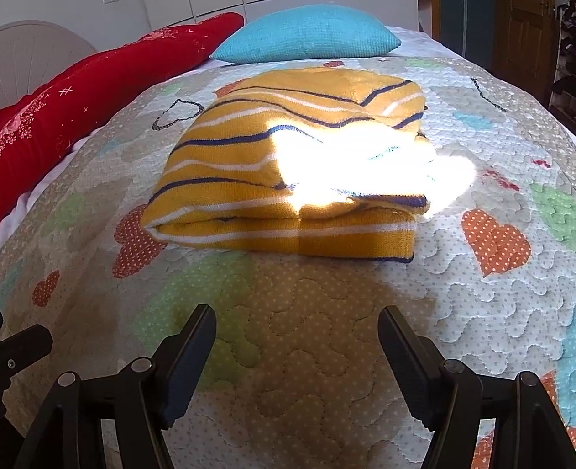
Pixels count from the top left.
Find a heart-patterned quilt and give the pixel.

[315, 316]

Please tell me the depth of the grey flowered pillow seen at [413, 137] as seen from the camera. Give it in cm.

There isn't a grey flowered pillow in this view.

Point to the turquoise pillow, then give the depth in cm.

[306, 34], 49.6 centimetres

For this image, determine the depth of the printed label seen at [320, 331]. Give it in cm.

I don't see any printed label in this image.

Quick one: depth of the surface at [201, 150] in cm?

The camera is 19.2 centimetres from the surface at [201, 150].

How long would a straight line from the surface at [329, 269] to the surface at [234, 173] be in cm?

8.7 centimetres or so.

